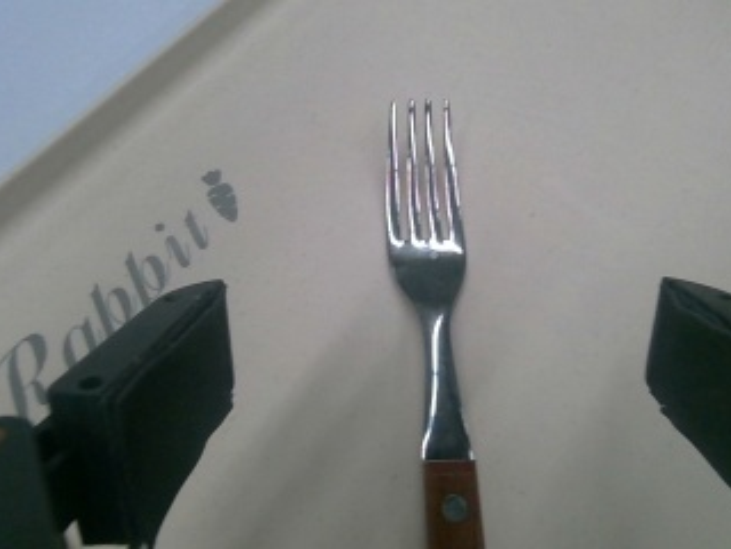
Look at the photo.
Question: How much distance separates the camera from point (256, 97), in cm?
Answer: 17.6cm from the camera.

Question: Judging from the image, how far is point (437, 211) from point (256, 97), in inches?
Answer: It comes to 3.0in.

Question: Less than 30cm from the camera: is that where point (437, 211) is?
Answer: yes

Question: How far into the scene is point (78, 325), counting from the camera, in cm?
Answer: Looks like 14.9cm.

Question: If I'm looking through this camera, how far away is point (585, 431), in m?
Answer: 0.136m, roughly.

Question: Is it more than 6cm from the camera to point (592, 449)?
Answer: yes

